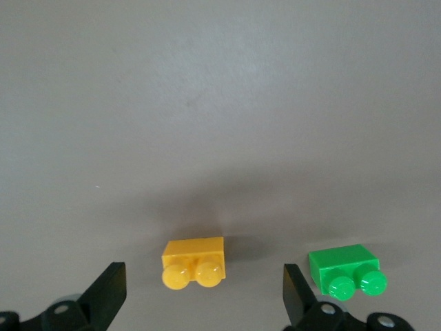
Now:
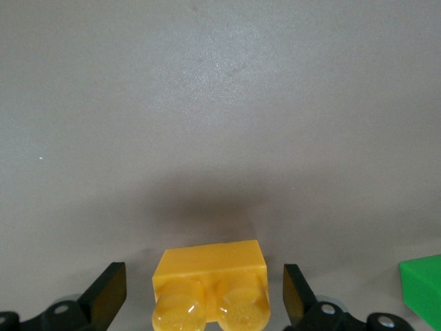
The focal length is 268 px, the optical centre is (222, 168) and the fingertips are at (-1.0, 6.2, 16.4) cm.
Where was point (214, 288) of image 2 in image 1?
[195, 262]
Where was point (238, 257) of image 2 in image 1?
[209, 246]
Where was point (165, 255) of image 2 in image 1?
[169, 244]
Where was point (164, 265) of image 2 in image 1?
[168, 249]
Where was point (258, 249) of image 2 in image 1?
[222, 242]
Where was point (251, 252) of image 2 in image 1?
[217, 243]
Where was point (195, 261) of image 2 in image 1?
[186, 248]
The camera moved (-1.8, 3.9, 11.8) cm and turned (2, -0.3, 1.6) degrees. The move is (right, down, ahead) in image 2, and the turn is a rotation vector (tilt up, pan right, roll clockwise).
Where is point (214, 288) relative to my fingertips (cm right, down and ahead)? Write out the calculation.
Match in image 1: (195, 262)
Lens distortion: small
Without the rotation = (195, 262) rotated by (-2, 0.3, -1.6) degrees = (199, 273)
Shift in x = 199 - 214 = -15 px
Pixels from centre = 199 - 222 = -23 px
Depth = (focal length * move right - pixels from centre * move ahead) / shift = (268 * (-1.8) - (-23) * 11.8) / (-15) = (-482.4 - (-271.4)) / (-15) = -211 / (-15) = 14.1 cm
Right of the camera = (x - centre x) * depth / focal length = (214 - 222) * 14.1 / 268 = -0.4 cm
Down from the camera = (y - centre y) * depth / focal length = (288 - 168) * 14.1 / 268 = 6.3 cm
Offset = (right, down, depth) - fingertips = (-0.4, 6.3, 14.1) - (-1.0, 6.2, 16.4) = (0.6, 0.1, -2.3) cm
Would the fingertips close on that exact spot? yes
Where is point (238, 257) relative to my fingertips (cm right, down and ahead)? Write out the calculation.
Match in image 1: (209, 246)
Lens distortion: small
Without the rotation = (209, 246) rotated by (-2, 0.3, -1.6) degrees = (213, 257)
Shift in x = 213 - 238 = -25 px
Pixels from centre = 213 - 222 = -9 px
Depth = (focal length * move right - pixels from centre * move ahead) / shift = (268 * (-1.8) - (-9) * 11.8) / (-25) = (-482.4 - (-106.2)) / (-25) = -376.2 / (-25) = 15.0 cm
Right of the camera = (x - centre x) * depth / focal length = (238 - 222) * 15.0 / 268 = 0.9 cm
Down from the camera = (y - centre y) * depth / focal length = (257 - 168) * 15.0 / 268 = 5.0 cm
Offset = (right, down, depth) - fingertips = (0.9, 5.0, 15.0) - (-1.0, 6.2, 16.4) = (1.9, -1.2, -1.4) cm
Would the fingertips close on that exact spot? maybe
